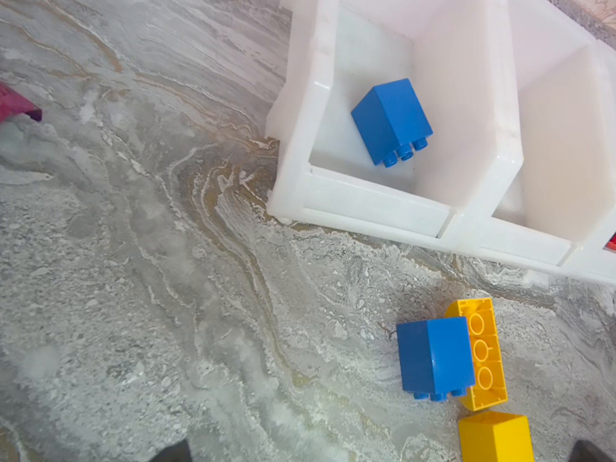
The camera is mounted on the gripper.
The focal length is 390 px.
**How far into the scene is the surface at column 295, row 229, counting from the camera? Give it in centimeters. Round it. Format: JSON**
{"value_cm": 23}

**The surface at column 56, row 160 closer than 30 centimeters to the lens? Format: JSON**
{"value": true}

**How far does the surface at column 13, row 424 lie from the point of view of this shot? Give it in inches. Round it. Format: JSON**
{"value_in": 7}

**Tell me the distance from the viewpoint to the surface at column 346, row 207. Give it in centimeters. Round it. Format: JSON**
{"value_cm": 21}

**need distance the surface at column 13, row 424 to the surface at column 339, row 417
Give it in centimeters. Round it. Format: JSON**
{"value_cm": 14}

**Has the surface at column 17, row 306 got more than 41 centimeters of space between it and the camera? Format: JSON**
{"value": false}

